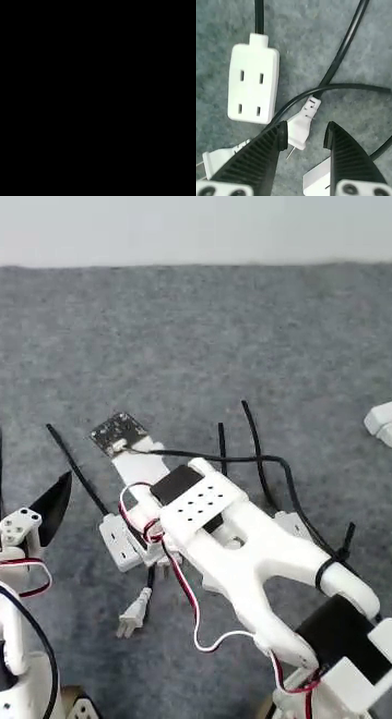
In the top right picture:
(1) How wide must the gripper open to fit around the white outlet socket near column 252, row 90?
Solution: 1.2 in
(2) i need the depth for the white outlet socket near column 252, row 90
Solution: 4.7 in
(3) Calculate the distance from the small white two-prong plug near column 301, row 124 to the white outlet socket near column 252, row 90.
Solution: 1.7 in
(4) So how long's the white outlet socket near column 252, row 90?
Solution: 2.3 in
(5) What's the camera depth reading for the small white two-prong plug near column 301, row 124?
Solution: 5.4 in
